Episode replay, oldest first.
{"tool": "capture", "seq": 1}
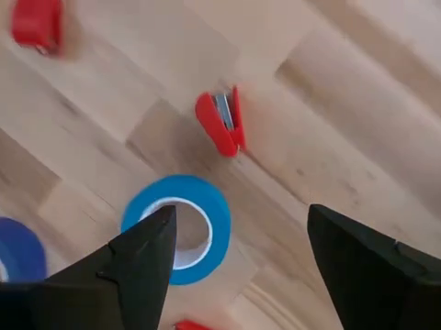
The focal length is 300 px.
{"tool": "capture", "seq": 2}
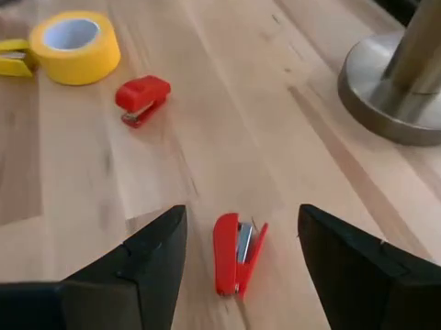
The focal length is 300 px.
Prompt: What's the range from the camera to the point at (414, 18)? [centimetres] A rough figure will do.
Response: 18 cm

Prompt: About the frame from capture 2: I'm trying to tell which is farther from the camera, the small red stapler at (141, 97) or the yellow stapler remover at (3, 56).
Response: the yellow stapler remover

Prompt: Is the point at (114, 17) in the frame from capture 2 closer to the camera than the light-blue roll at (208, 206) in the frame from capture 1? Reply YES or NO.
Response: NO

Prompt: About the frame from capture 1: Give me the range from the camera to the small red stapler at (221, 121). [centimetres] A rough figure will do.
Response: 16 cm

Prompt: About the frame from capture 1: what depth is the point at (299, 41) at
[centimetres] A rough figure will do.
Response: 17 cm

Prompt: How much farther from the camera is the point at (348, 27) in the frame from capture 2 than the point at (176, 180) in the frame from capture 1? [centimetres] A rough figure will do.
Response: 11 cm

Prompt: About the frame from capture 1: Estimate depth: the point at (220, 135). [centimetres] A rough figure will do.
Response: 16 cm

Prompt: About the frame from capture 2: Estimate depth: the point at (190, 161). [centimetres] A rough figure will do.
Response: 19 cm

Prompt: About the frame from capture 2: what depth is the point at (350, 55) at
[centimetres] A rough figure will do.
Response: 22 cm

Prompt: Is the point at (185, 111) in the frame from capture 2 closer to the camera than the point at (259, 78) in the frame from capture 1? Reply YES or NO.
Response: NO

